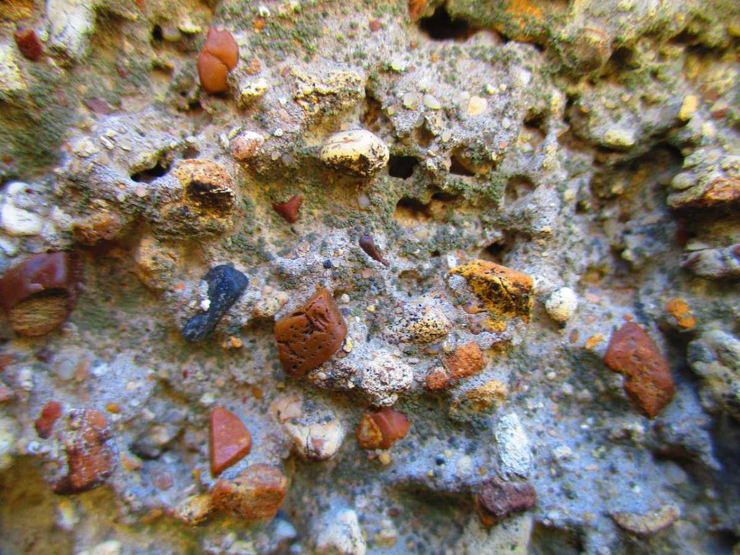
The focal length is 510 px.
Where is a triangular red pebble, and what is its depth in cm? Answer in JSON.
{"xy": [227, 440], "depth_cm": 12.1}
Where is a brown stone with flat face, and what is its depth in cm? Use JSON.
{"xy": [641, 369], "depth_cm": 12.7}
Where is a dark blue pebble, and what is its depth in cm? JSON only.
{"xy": [219, 300], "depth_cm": 11.8}
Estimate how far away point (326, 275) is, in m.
0.125
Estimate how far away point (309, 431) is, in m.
0.123
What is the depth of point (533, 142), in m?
0.135
